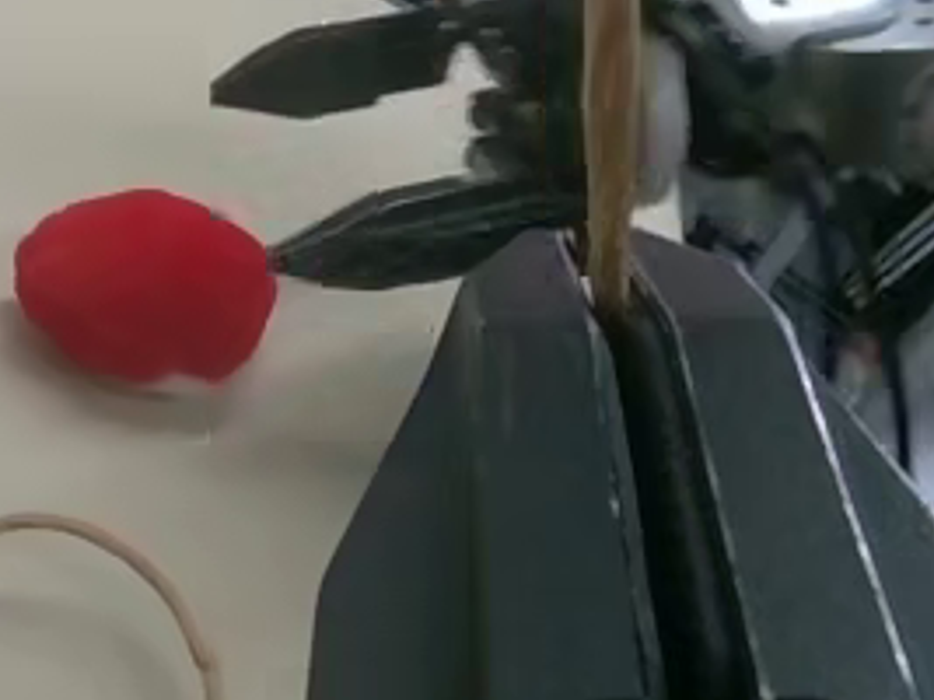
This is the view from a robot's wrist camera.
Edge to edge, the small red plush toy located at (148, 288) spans 0.067 meters.
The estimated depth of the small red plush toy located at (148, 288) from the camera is 0.356 meters.
